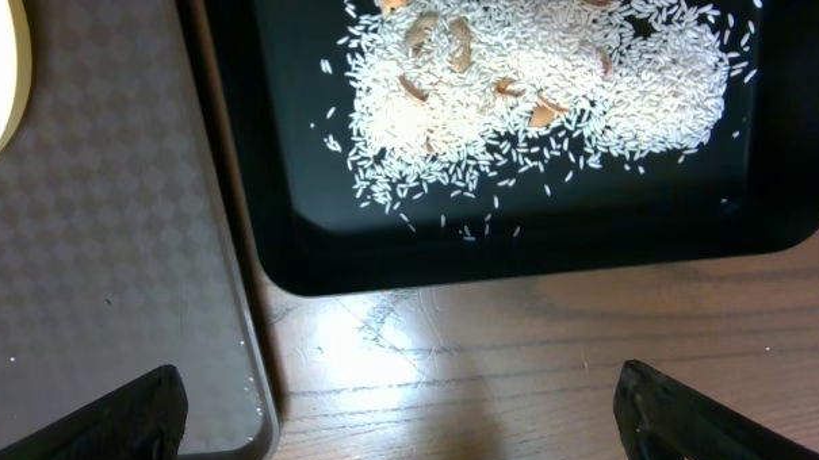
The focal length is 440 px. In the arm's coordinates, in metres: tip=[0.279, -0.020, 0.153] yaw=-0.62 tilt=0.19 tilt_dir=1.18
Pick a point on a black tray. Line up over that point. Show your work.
Black tray: at (734, 203)
Going straight down, the gripper lands at: (405, 234)
Offset right in the picture ~ 0.180 m
Offset up in the picture ~ 0.020 m
Picture right, in the arm's axes = (cos(yaw), sin(yaw)) = (cos(-0.62), sin(-0.62)) = (0.814, -0.581)
Picture up, in the arm's axes = (-sin(yaw), cos(yaw)) = (0.581, 0.814)
Move = offset right * picture right + offset up * picture up = 0.180 * (0.814, -0.581) + 0.020 * (0.581, 0.814) = (0.158, -0.088) m
New position = tip + move = (0.279, -0.020) + (0.158, -0.088) = (0.437, -0.108) m
Distance to move = sqrt(0.158**2 + (-0.088)**2) = 0.181 m
Lined up already (within 0.02 m)? 0.181 >= 0.02, so no
